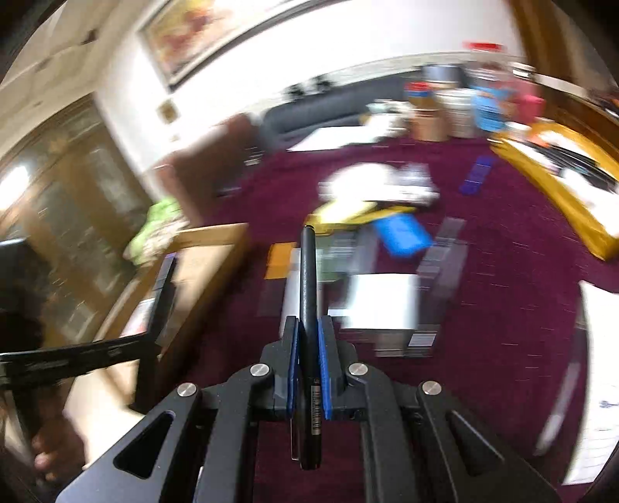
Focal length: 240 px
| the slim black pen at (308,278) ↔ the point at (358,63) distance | 181 cm |
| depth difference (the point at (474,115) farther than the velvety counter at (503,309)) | 20 cm |
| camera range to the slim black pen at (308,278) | 13 cm |
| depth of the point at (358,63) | 122 cm |
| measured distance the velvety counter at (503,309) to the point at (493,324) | 2 cm |
